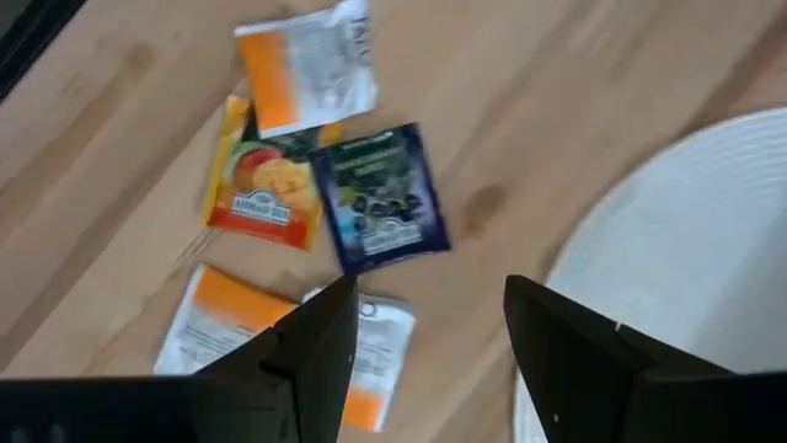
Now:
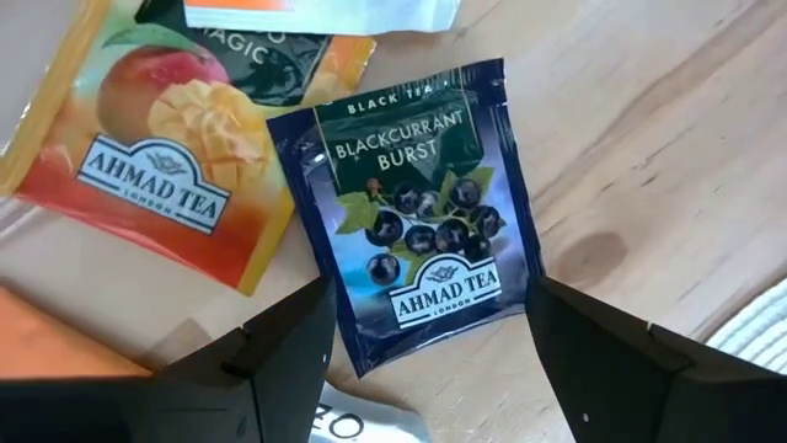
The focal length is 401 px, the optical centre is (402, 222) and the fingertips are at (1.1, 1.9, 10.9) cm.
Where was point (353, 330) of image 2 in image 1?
[345, 257]
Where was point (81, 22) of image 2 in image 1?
[219, 148]
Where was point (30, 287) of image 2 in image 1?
[217, 265]
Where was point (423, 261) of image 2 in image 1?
[378, 220]
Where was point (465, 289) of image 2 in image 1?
[400, 236]
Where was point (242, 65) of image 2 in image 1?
[285, 148]
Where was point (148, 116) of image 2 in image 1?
[252, 180]
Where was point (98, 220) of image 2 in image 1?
[241, 229]
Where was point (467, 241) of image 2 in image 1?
[401, 211]
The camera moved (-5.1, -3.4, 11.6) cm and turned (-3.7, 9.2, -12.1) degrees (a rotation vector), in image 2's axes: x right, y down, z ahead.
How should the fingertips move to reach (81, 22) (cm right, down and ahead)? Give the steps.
Match in image 1: (219, 148)
Lens distortion: small
Without the rotation = (219, 148) rotated by (3.7, -9.2, 12.1) degrees = (156, 65)
Disparity in x = 156 - 81 = 75 px
Pixels from centre = 156 - 402 = -246 px
Depth = (focal length * move right - pixels from centre * move ahead) / disparity = (401 * (-5.1) - (-246) * 11.6) / 75 = (-2045.1 - (-2853.6)) / 75 = 808.5 / 75 = 10.8 cm
Right of the camera ~ -8.8 cm
Down from the camera ~ -5.5 cm
From the fingertips = (right, down, depth) - fingertips = (-8.8, -5.5, 10.8) - (1.1, 1.9, 10.9) = (-9.9, -7.4, -0.1) cm
Between the fingers? no
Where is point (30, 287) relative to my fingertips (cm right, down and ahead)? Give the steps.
Match in image 1: (217, 265)
Lens distortion: small
Without the rotation = (217, 265) rotated by (3.7, -9.2, 12.1) degrees = (130, 191)
Disparity in x = 130 - 30 = 100 px
Pixels from centre = 130 - 402 = -272 px
Depth = (focal length * move right - pixels from centre * move ahead) / disparity = (401 * (-5.1) - (-272) * 11.6) / 100 = (-2045.1 - (-3155.2)) / 100 = 1110.1 / 100 = 11.1 cm
Right of the camera ~ -10.5 cm
Down from the camera ~ 1.8 cm
From the fingertips = (right, down, depth) - fingertips = (-10.5, 1.8, 11.1) - (1.1, 1.9, 10.9) = (-11.6, -0.1, 0.2) cm
Between the fingers? no
